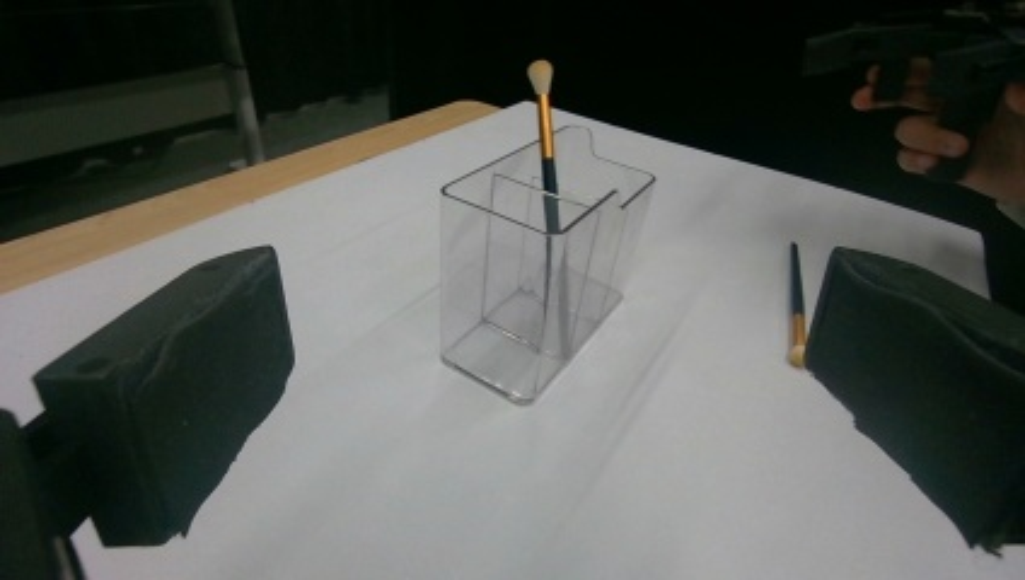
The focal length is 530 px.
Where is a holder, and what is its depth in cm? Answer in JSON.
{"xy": [533, 271], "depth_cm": 22.4}
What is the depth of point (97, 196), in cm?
165.8
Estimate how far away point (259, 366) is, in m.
0.074
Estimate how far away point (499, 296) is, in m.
0.244
